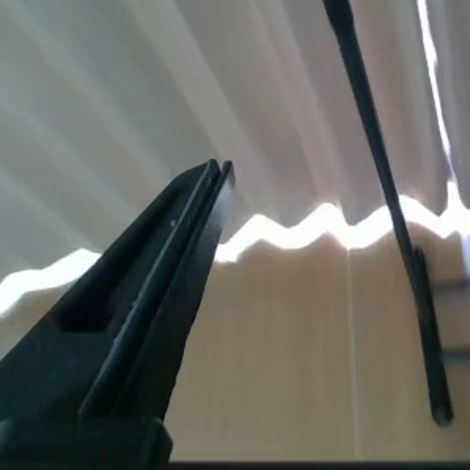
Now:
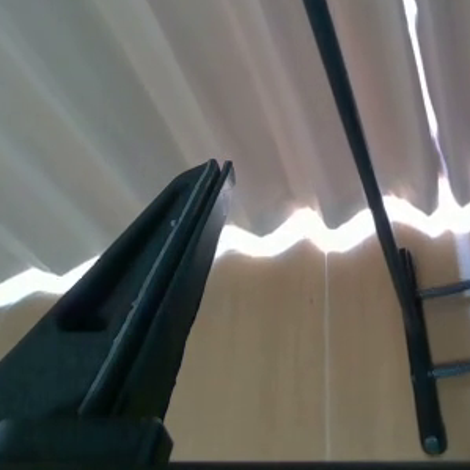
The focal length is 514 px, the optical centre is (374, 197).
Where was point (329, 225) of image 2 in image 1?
[349, 222]
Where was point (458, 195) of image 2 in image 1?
[465, 199]
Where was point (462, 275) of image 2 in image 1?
[468, 271]
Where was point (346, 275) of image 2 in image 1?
[366, 268]
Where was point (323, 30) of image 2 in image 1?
[368, 111]
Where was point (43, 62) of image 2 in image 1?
[106, 93]
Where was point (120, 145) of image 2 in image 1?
[169, 158]
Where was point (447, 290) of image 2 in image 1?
[455, 283]
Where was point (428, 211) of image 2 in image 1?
[438, 212]
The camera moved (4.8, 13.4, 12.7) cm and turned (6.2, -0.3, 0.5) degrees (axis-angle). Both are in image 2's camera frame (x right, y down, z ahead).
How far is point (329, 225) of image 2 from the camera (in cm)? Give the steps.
In image 1: (349, 222)
Lens distortion: small
With the camera's turn undone = (349, 222) rotated by (-6.2, 0.3, -0.5) degrees = (352, 278)
Disparity in y = 278 − 225 = 53 px
Pixels from centre = 278 − 197 = 81 px
Depth = (focal length × move down − pixels from centre × move ahead) ÷ disparity = (514 × 13.4 − 81 × 12.7) ÷ 53 = (6887.6 − 1028.7) ÷ 53 = 5858.9 ÷ 53 = 110.5 cm
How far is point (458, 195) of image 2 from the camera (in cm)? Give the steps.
In image 1: (465, 199)
Lens distortion: small
With the camera's turn undone = (465, 199) rotated by (-6.2, 0.3, -0.5) degrees = (469, 254)
Disparity in y = 254 − 195 = 59 px
Pixels from centre = 254 − 197 = 57 px
Depth = (focal length × move down − pixels from centre × move ahead) ÷ disparity = (514 × 13.4 − 57 × 12.7) ÷ 59 = (6887.6 − 723.9) ÷ 59 = 6163.7 ÷ 59 = 104.5 cm
